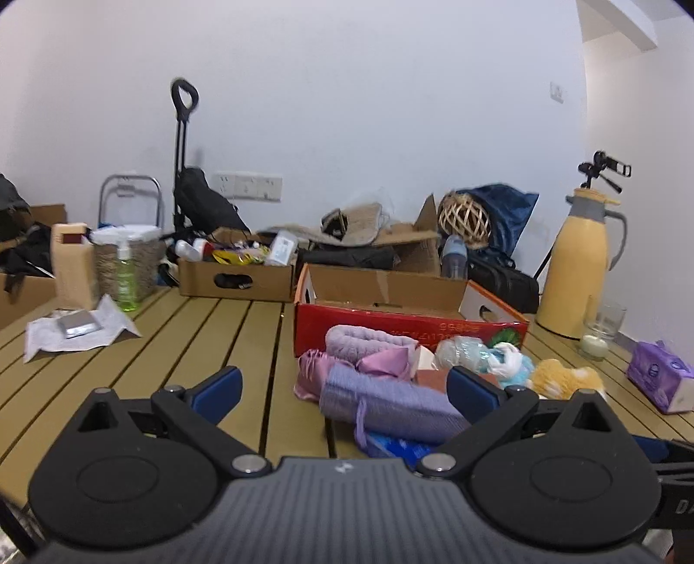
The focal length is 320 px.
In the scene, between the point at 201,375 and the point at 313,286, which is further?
the point at 313,286

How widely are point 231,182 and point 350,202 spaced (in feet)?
1.440

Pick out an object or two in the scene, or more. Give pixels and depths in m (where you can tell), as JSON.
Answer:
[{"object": "yellow plush", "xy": [560, 378], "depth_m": 0.306}, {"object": "lilac rolled towel", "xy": [369, 341], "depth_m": 0.344}, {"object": "brown box", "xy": [237, 273], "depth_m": 0.557}, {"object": "glass candle", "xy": [601, 332]}, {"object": "red cardboard box", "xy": [391, 330], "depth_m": 0.391}, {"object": "purple knitted pouch", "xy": [391, 401], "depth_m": 0.213}]

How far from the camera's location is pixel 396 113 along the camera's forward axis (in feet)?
3.472

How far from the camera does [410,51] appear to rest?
3.224 feet

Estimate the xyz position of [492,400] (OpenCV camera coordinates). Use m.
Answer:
(0.051, 0.038, 0.100)

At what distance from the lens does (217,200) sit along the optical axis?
892 millimetres

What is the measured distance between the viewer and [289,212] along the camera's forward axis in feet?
3.696

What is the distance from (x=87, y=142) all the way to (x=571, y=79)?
2.224m

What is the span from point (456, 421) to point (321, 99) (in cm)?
113.1

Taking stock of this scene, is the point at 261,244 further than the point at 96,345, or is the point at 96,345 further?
the point at 261,244

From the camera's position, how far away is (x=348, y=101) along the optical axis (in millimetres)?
1028

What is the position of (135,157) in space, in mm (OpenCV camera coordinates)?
(-801, -505, 977)

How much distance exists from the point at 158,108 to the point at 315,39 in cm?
64.2

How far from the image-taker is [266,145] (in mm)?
1046

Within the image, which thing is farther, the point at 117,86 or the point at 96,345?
the point at 117,86

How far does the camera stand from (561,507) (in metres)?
0.038

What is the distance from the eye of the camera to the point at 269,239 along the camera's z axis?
834 millimetres
